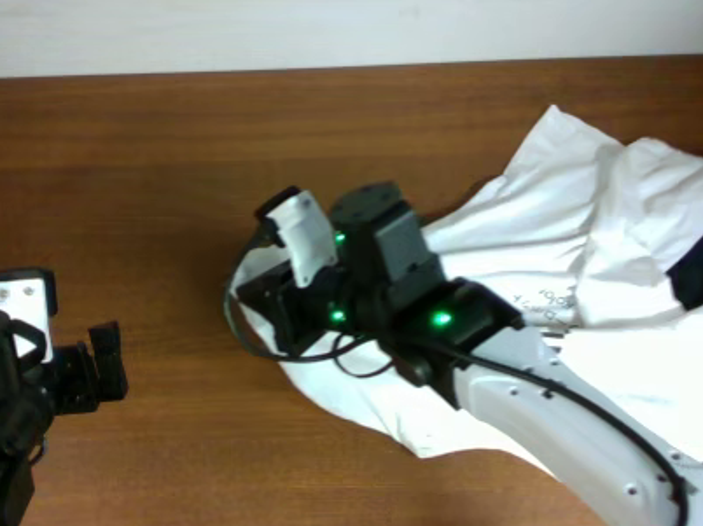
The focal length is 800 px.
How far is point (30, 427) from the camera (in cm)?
60.4
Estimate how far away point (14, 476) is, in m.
0.534
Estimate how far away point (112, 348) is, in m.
0.686
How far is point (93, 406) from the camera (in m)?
0.680
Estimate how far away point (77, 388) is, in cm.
67.4
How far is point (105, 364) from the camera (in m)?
0.686
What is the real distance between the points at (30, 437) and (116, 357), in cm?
11.0
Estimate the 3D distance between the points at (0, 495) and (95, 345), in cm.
19.0
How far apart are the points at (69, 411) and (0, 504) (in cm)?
17.0
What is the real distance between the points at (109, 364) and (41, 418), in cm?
8.3
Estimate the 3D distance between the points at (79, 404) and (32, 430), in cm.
7.7
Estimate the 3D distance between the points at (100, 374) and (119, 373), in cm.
1.7
